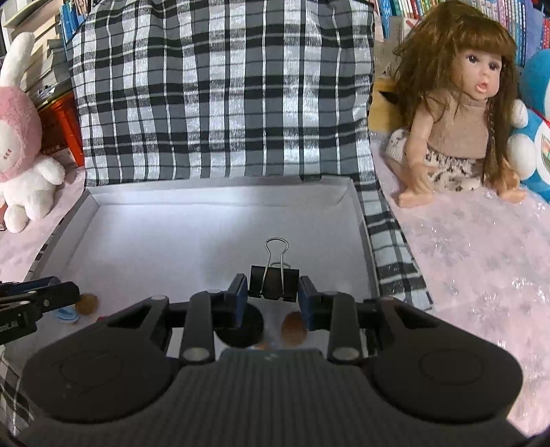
So which is further, the black binder clip @ 274,283 or the point at 88,56?
=> the point at 88,56
Which is farther out, the point at 136,175 or the white box @ 220,196?
=> the point at 136,175
The white box @ 220,196 from the black binder clip @ 274,283, distance? Roughly is fine.
=> 127 mm
Of the point at 193,125 and the point at 176,227, which is a longer way from the camera?
=> the point at 193,125
Work out how far the point at 464,145 is from the camera's viewpoint. Roughly is fine.
=> 230 mm
Measure the point at 464,145 to the point at 136,175, straight line. Roughly is fine.
=> 418 mm
What's the range from the camera to the point at 461,115? Roughly is fine.
=> 209 mm
